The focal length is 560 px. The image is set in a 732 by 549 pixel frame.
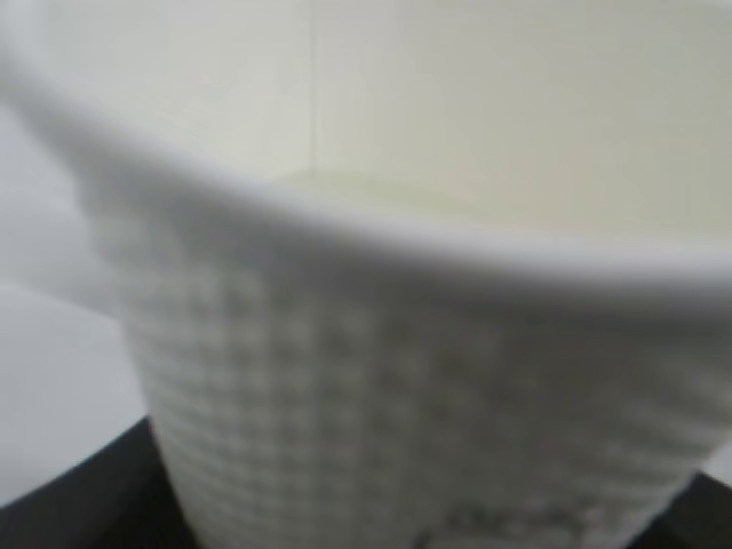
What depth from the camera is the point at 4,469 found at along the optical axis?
0.19 metres

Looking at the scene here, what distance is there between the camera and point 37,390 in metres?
0.22

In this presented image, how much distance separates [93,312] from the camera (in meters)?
0.26

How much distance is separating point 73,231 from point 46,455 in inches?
5.60

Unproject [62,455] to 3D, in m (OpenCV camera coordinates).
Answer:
(-0.106, 0.070, 0.198)

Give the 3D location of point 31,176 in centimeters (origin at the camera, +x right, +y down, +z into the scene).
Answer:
(-19.8, -4.7, 33.6)

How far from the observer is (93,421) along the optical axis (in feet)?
0.70

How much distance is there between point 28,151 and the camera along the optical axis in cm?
35.8

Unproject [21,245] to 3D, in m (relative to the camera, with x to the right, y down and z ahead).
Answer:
(-0.172, -0.005, 0.284)

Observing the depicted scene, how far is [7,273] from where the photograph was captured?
0.869 ft

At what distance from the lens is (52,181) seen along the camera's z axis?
0.34 metres

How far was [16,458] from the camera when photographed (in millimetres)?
193

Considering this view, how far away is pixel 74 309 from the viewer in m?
0.26

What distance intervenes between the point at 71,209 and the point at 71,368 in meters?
0.12
